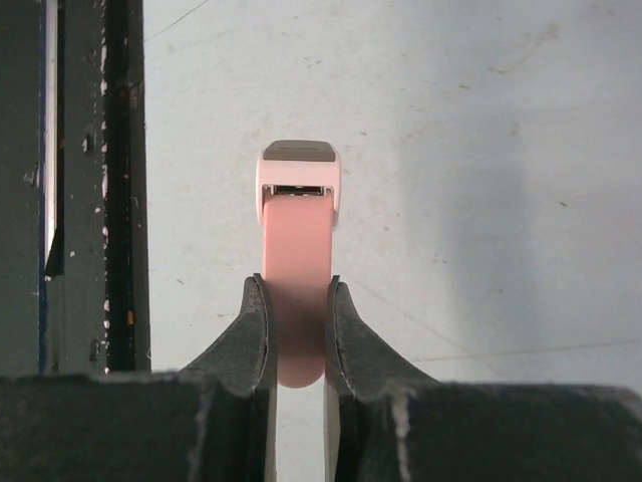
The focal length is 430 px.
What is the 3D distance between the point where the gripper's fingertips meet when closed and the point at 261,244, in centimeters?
13.3

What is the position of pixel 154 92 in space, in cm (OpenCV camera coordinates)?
(-12.2, -10.8, 31.2)

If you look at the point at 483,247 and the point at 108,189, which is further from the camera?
the point at 108,189

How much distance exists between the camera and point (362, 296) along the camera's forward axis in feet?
0.840

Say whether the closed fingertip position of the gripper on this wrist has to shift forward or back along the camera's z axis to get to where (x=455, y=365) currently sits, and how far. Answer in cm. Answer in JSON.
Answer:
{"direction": "forward", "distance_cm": 8.9}

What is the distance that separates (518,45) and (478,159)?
67 mm

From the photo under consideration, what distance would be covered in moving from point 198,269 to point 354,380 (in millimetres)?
235

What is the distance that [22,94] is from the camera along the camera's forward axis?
13.50 inches

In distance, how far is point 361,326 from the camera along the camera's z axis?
0.100 metres

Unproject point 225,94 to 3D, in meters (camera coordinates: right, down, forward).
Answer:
(-0.066, -0.100, 0.295)

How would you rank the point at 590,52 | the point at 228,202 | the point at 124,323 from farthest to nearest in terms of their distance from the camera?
the point at 124,323
the point at 228,202
the point at 590,52

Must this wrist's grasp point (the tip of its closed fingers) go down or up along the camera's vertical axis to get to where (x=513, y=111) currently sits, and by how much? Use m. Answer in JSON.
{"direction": "up", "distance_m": 0.088}

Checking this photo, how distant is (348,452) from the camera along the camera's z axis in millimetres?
52

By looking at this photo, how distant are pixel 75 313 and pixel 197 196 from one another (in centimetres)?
12.8

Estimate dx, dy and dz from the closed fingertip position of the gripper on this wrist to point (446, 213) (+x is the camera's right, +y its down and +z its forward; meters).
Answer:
(0.077, -0.033, 0.098)

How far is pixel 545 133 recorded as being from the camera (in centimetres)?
23.6

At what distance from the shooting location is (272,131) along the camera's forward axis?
0.927 ft

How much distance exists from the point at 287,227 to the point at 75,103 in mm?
285

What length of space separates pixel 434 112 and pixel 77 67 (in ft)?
0.910

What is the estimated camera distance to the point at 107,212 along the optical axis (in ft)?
1.025

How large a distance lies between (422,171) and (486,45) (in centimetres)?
8.0

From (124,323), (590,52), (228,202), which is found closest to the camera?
(590,52)

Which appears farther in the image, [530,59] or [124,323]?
[124,323]

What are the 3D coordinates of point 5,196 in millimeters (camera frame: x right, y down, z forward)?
(-253, -36, 337)

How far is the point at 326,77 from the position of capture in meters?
0.275

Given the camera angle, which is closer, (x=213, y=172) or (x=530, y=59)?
(x=530, y=59)

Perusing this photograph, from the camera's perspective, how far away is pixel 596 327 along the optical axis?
0.726 ft
